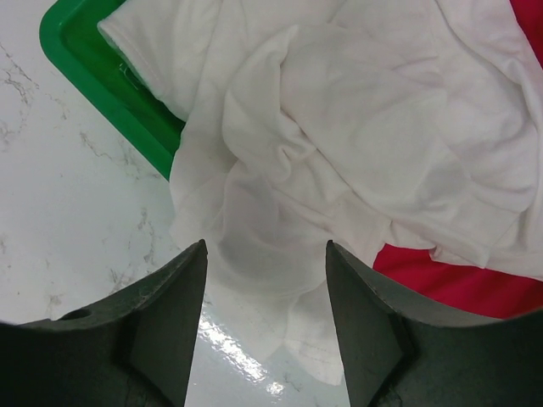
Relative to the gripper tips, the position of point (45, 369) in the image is lower.
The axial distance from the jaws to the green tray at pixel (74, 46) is 4.1 inches.
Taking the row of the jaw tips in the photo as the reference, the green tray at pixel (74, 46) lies above it.
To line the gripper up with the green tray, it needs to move 4.2 inches left.
